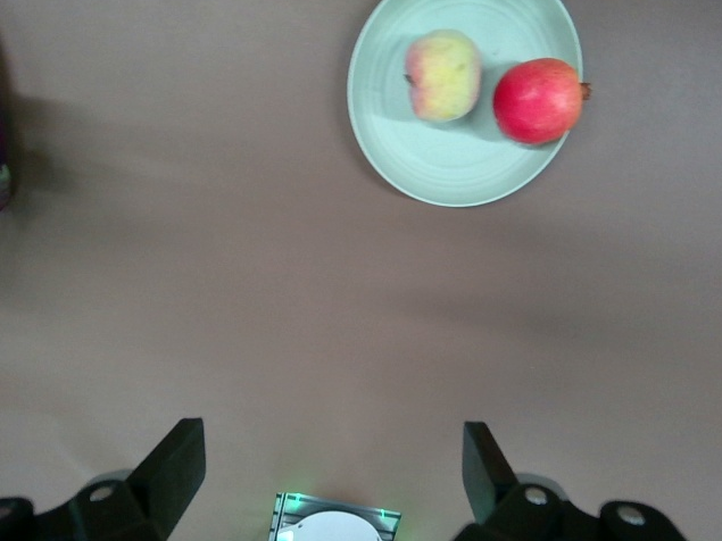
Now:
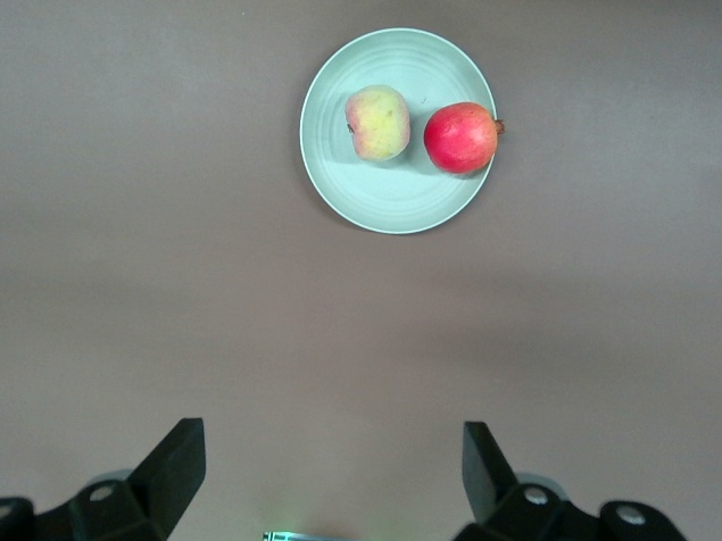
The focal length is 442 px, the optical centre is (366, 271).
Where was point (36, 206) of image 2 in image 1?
[45, 144]
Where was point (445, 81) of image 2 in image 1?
[524, 29]
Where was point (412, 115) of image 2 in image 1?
[483, 69]
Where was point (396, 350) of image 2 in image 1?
[430, 329]
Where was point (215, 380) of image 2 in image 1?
[236, 344]
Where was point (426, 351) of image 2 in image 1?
[463, 332]
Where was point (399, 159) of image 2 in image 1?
[461, 121]
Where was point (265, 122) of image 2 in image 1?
[308, 64]
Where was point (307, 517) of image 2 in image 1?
[322, 482]
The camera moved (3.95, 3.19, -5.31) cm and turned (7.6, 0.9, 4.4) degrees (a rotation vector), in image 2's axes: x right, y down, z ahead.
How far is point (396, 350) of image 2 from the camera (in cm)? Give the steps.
Match in image 1: (430, 329)
Lens distortion: small
Corrected for the turn = (430, 329) rotated by (-7.6, -0.9, -4.4) degrees = (431, 385)
Disparity in x = 431 − 396 = 35 px
Pixels from centre = 431 − 366 = 65 px
Depth = (focal length × move right − pixels from centre × move ahead) / disparity = (442 × 3.95 − 65 × (-5.31)) / 35 = (1745.9 − (-345.15)) / 35 = 2091.05 / 35 = 59.7 cm
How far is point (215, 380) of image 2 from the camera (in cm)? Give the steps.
Match in image 1: (236, 344)
Lens distortion: small
Corrected for the turn = (236, 344) rotated by (-7.6, -0.9, -4.4) degrees = (232, 417)
Disparity in y = 417 − 380 = 37 px
Pixels from centre = 417 − 271 = 146 px
Depth = (focal length × move down − pixels from centre × move ahead) / disparity = (442 × 3.19 − 146 × (-5.31)) / 37 = (1409.98 − (-775.26)) / 37 = 2185.24 / 37 = 59.1 cm
